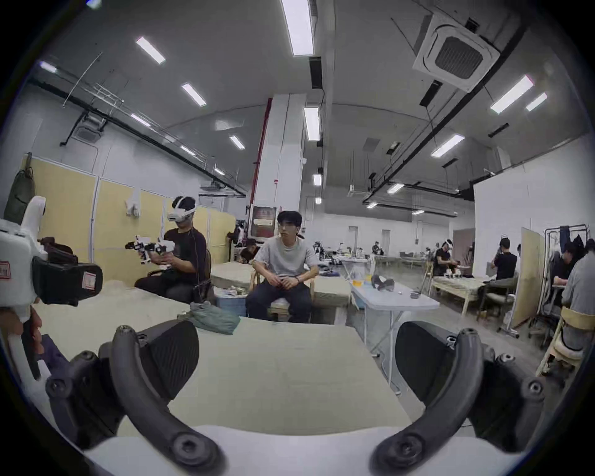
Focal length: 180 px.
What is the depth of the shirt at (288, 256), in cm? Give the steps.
True size ≈ 42.4 cm
Opposite edges: (266, 240), (304, 268)
Apparent size = sqrt((304 - 266)^2 + (268 - 240)^2) = 47 px
Depth = focal length * true size / apparent size = 180 * 42.4 / 47 = 162.4 cm
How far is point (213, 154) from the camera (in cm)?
808.6
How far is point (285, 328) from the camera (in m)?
0.899
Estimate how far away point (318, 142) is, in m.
6.872
